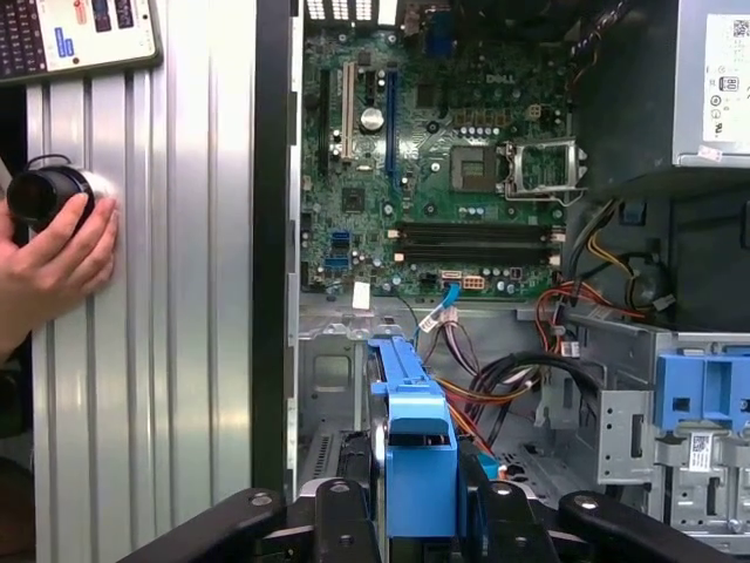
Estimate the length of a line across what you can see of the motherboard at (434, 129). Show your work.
Physical size ≈ 23.3 cm
Edge pixels: (428, 294), (439, 35)
Apparent size = √((439 − 428)² + (294 − 35)²) = 259 px
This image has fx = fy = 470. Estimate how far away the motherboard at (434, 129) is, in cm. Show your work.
Distance from the camera = focal length × physical size / apparent size = 470 × 23.3 / 259 = 42.3 cm
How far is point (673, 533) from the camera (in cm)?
9.4
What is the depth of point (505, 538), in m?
0.090
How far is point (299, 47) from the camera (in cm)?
27.6
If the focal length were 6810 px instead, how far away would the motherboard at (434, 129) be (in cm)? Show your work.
Distance from the camera = focal length × physical size / apparent size = 6810 × 23.3 / 259 = 612.6 cm
